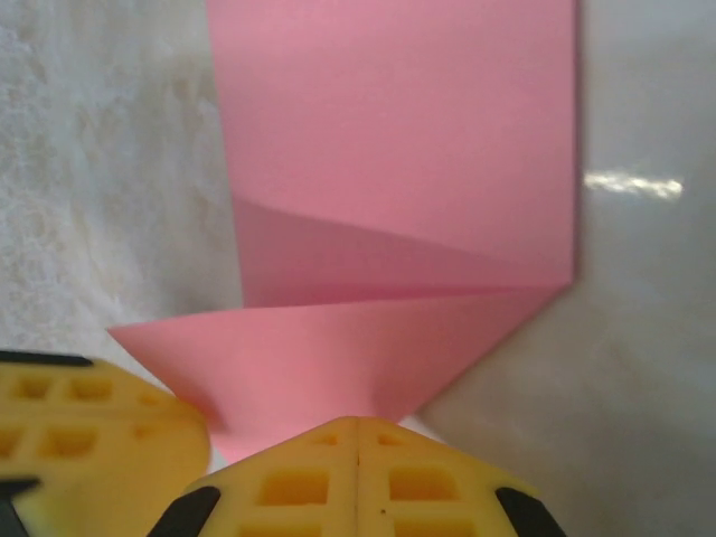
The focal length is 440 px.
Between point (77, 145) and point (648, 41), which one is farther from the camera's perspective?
point (77, 145)

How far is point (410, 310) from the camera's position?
0.086m

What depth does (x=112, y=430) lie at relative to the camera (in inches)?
3.86

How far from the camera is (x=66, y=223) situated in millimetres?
237

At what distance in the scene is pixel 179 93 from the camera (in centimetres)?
14.1

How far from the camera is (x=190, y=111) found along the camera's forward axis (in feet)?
0.453

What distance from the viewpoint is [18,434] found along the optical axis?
0.090m

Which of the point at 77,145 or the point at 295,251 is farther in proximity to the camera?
the point at 77,145

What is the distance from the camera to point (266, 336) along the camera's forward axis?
0.351ft

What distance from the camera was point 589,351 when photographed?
0.238 feet

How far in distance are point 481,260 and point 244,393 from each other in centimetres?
7.2

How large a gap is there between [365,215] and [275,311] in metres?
0.031

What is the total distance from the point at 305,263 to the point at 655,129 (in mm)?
79

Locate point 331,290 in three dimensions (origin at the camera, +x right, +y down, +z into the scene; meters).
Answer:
(-0.007, 0.004, 0.110)

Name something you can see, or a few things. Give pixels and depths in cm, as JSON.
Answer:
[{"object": "sheet", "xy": [392, 168], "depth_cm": 9.2}]

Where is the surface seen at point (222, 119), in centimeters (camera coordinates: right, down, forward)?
(-4.0, -4.5, 12.8)

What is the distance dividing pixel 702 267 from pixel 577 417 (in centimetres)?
3.1

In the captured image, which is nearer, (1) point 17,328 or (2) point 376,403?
(2) point 376,403
